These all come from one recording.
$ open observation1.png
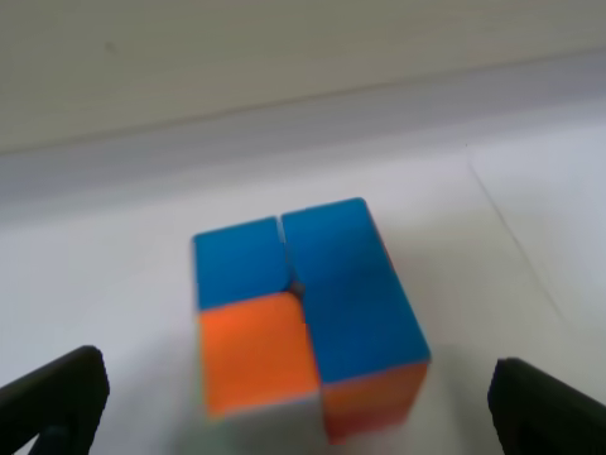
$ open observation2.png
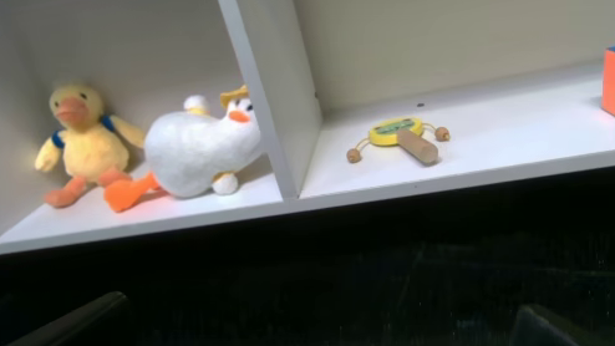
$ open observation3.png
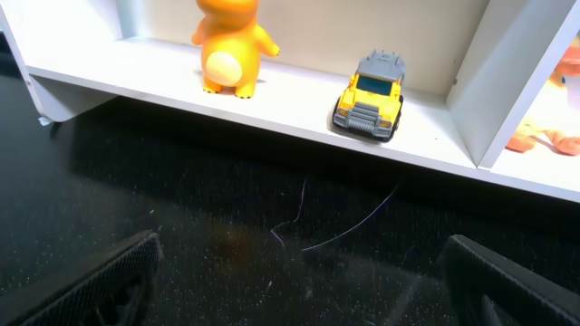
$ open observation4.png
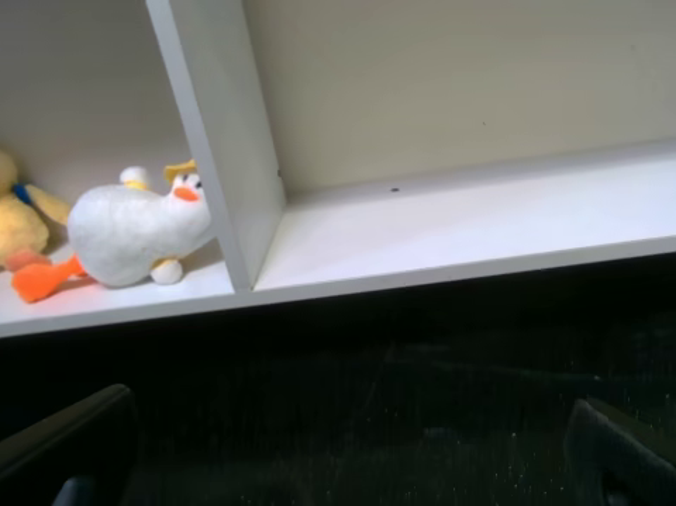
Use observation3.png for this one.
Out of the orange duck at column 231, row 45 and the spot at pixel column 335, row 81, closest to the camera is the orange duck at column 231, row 45.
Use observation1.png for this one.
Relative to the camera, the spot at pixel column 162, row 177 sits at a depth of 0.217 meters.
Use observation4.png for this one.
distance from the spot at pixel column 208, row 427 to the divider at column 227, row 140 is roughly 0.212 meters
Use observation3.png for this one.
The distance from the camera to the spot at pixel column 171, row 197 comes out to 0.325 meters.
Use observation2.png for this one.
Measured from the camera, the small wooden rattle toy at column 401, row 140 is 0.350 meters away.
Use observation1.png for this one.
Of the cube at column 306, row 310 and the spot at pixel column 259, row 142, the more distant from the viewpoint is the spot at pixel column 259, row 142.
